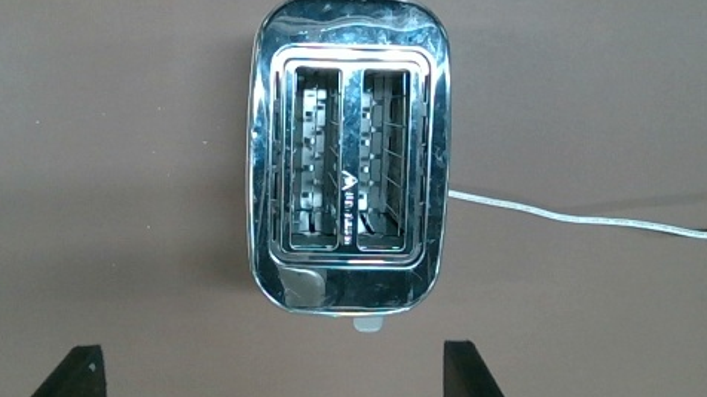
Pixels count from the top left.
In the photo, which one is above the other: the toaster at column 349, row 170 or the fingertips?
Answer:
The toaster at column 349, row 170.
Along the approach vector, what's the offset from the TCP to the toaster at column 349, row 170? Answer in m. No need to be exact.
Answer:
0.28 m.
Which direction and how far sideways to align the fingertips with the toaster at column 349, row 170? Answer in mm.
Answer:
Right: 42 mm.
